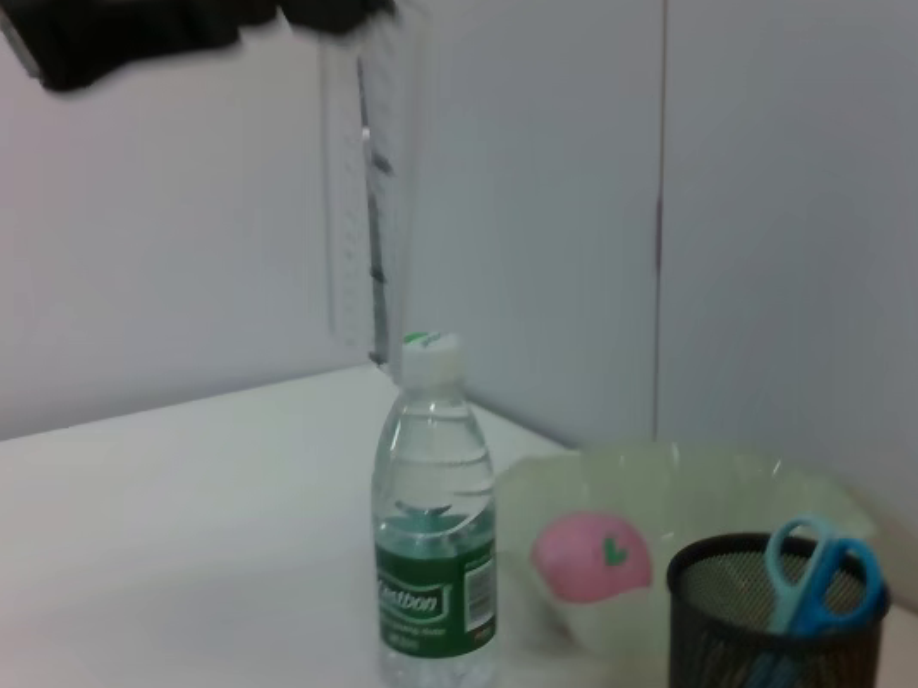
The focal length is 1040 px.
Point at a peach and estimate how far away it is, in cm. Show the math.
Position in the image: (592, 558)
Edges: (538, 572), (645, 540)
Apparent size = √((645 - 538)² + (572 - 540)²) = 112 px
Physical size ≈ 6.2 cm
Depth = focal length × physical size / apparent size = 1040 × 6.2 / 112 = 57.6 cm
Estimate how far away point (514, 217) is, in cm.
83.4
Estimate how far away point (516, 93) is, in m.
0.793
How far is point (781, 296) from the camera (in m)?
0.618
